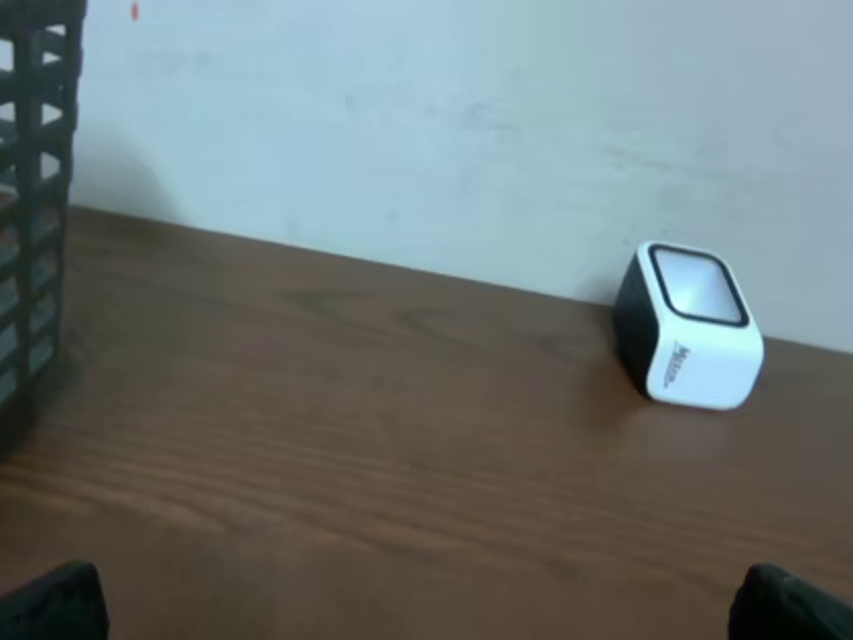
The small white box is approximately 4.7 in in width.
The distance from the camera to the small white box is 19.0 in.
